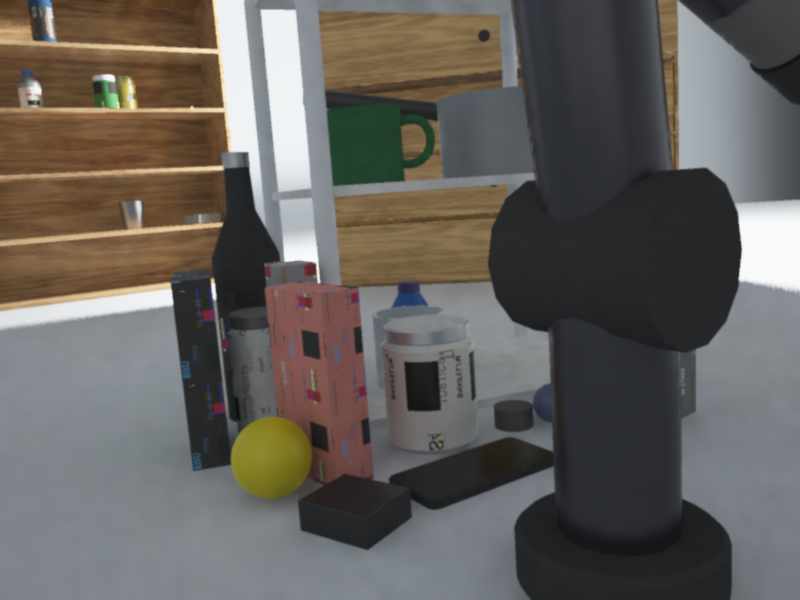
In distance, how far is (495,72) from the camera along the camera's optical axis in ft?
5.436

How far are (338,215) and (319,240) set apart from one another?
3.840 feet

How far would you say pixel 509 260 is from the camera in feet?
1.329

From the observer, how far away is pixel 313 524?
519 mm

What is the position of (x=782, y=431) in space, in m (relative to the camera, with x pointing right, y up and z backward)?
(0.356, -0.123, -0.657)

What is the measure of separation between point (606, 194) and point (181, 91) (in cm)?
219.3

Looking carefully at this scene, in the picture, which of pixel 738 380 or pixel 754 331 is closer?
pixel 738 380

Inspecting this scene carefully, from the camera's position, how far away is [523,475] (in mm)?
593

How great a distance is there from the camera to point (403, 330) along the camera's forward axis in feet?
2.131

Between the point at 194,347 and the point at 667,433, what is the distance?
425mm

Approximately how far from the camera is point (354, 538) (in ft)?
1.630

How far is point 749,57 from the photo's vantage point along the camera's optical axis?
584mm

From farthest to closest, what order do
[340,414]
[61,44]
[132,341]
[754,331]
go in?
[61,44]
[132,341]
[754,331]
[340,414]

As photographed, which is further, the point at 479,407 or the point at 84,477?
the point at 479,407

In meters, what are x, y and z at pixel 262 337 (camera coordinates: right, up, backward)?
(-0.139, -0.038, -0.715)

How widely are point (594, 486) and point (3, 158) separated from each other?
2.140 meters

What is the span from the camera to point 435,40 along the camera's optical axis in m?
1.656

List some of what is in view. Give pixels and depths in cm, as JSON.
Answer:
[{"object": "cylinder", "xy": [513, 415], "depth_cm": 70.3}, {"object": "phone", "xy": [472, 472], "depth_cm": 59.3}]
